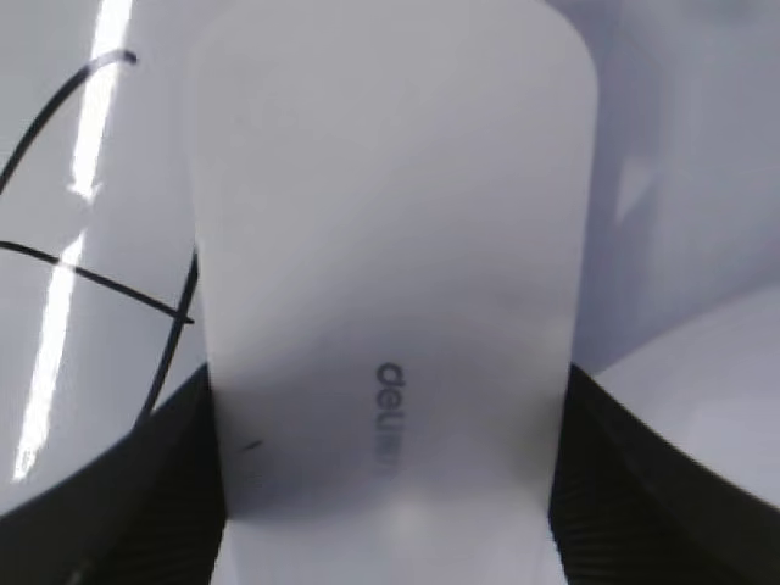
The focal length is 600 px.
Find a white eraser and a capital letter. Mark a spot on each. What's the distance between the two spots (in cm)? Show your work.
White eraser: at (384, 282), depth ≈ 9.4 cm
Capital letter: at (110, 287), depth ≈ 14.9 cm
Gap in the image plane ≈ 6.9 cm
Depth gap = 14.9 − 9.4 = 5.5 cm
Straight-line distance = √(gap in the image plane² + depth gap²) = √(6.9² + 5.5²) = 8.8 cm
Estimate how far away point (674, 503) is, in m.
0.071
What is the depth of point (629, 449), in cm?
8.4
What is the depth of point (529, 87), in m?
0.087
